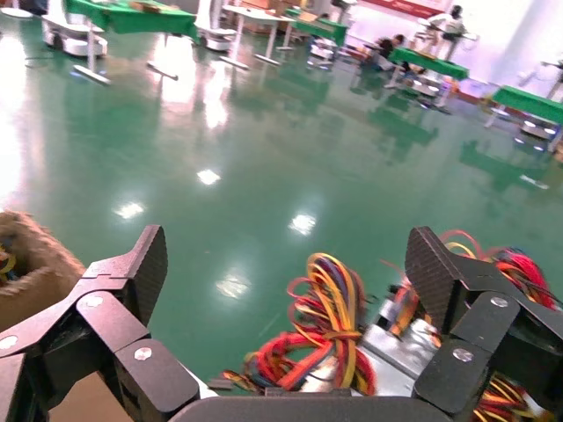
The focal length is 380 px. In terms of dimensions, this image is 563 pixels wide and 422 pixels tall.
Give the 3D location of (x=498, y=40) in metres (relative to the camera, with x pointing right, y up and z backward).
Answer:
(3.063, 2.426, -5.591)

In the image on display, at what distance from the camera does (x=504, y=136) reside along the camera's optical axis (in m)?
4.883

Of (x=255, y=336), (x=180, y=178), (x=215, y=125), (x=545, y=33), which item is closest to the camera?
(x=255, y=336)

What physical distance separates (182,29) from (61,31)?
1.186 m

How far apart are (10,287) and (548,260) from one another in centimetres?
309.2

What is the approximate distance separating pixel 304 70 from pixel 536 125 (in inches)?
120.75

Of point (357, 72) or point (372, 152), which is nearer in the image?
point (372, 152)

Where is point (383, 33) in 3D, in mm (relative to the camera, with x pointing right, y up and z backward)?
(1653, 2905, -6386)

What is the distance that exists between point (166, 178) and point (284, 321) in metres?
1.219

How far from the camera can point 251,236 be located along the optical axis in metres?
2.049

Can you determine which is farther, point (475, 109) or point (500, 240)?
point (475, 109)

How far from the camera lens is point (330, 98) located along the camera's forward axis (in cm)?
462.6

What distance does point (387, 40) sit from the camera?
6305 mm

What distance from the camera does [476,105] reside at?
5.988 metres

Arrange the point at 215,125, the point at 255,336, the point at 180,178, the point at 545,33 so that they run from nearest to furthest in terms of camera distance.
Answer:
the point at 255,336 < the point at 180,178 < the point at 215,125 < the point at 545,33

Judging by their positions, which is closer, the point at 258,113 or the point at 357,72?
the point at 258,113

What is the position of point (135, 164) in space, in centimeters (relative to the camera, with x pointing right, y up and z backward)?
(-92.7, 29.3, -239.2)

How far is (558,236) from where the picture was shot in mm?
2961

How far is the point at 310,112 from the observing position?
13.113 feet

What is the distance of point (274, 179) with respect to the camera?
8.595ft

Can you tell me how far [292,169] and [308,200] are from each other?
40.5 centimetres

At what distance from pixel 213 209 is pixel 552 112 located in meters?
4.542

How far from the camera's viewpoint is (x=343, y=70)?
5.991 metres
